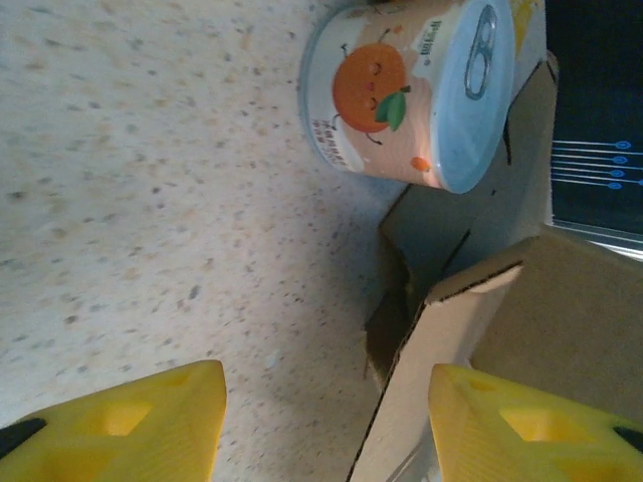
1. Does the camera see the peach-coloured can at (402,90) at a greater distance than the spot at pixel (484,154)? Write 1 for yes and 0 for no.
0
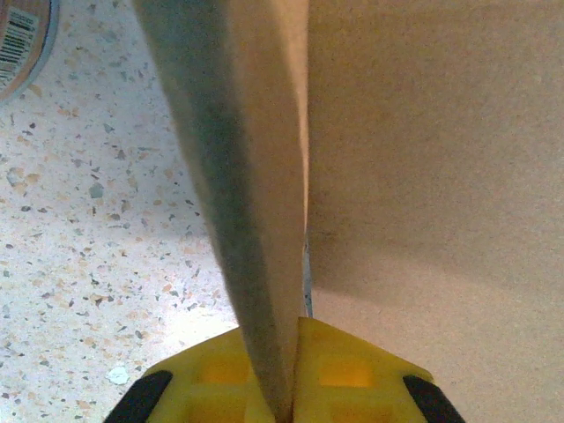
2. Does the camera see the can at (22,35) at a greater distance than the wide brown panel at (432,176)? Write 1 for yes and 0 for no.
0
